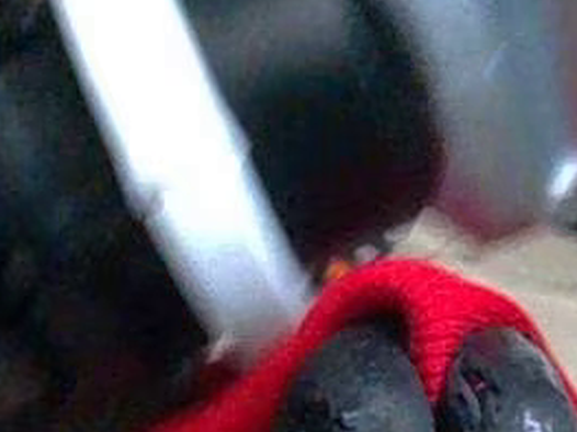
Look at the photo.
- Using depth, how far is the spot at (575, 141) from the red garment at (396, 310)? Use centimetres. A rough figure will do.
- My estimate is 3 centimetres.
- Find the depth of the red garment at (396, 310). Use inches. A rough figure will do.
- The camera is 3 inches from the red garment at (396, 310).
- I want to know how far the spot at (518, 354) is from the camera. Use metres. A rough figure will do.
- Its depth is about 0.08 metres.
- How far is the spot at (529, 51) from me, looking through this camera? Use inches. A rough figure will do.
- I'd estimate 4 inches.
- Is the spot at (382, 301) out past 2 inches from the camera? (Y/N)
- Y
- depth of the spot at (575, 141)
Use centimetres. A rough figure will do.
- Depth: 10 centimetres.
